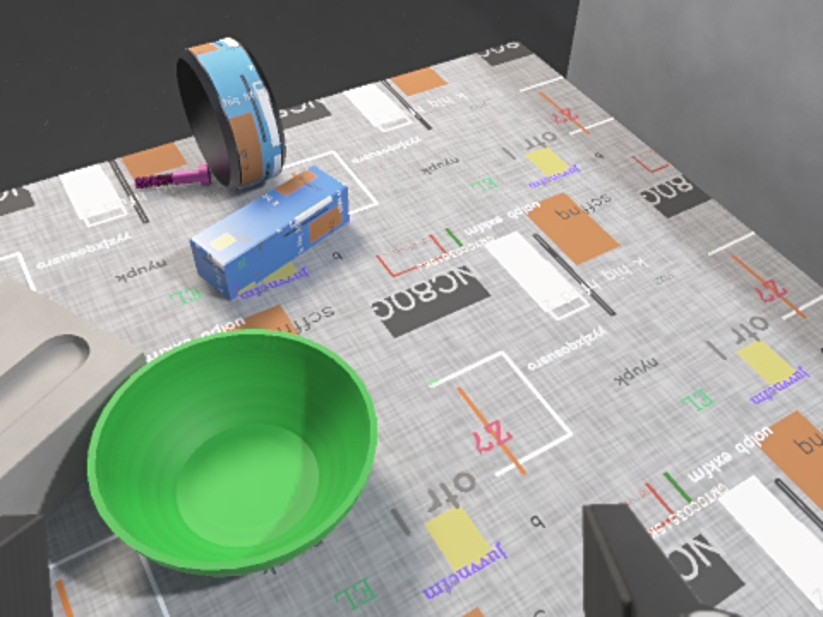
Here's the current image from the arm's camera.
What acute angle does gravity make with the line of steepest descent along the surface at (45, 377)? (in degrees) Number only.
90

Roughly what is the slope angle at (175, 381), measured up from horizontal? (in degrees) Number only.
67

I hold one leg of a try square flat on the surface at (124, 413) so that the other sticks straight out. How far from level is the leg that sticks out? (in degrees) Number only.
15

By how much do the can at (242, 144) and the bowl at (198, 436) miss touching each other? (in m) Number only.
0.127

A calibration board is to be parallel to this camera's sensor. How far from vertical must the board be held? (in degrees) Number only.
48

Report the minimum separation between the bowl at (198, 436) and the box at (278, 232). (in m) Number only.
0.060

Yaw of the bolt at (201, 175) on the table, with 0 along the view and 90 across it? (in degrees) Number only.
76

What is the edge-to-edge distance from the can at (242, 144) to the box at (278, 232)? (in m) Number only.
0.012

